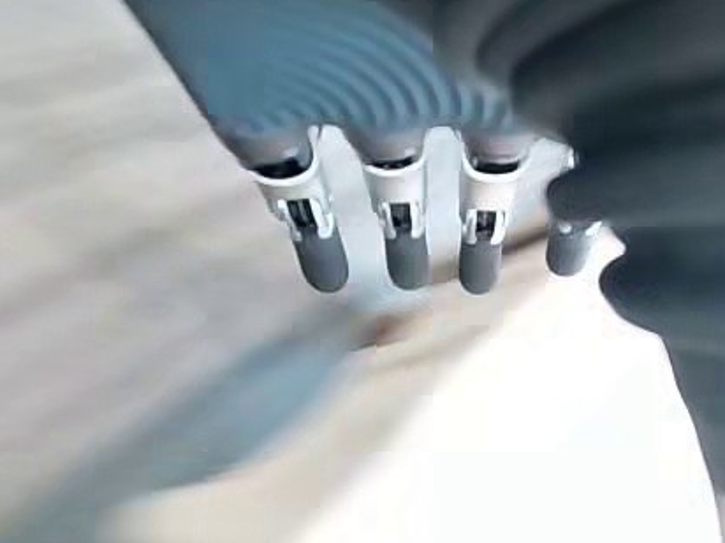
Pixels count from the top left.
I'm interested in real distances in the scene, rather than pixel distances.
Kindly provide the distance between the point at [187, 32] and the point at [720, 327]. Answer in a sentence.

Going straight from the point at [187, 32] to the point at [720, 327] covers 8.6 cm.

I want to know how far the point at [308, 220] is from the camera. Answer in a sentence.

The depth at the point at [308, 220] is 15.6 cm.

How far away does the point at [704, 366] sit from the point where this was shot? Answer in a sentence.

Seen from the camera, the point at [704, 366] lies at a depth of 7.0 cm.

